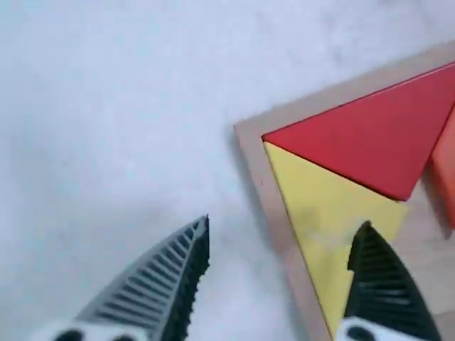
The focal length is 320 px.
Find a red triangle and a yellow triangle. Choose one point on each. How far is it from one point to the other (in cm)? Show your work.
Red triangle: pixel (377, 140), depth ≈ 13.7 cm
Yellow triangle: pixel (328, 206), depth ≈ 13.9 cm
Gap in the image plane ≈ 3.5 cm
Depth gap = 13.9 − 13.7 = 0.2 cm
Total distance = √(gap in the image plane² + depth gap²) = √(3.5² + 0.2²) = 3.5 cm
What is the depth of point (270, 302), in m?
0.150
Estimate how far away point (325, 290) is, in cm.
13.8
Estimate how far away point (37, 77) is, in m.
0.168
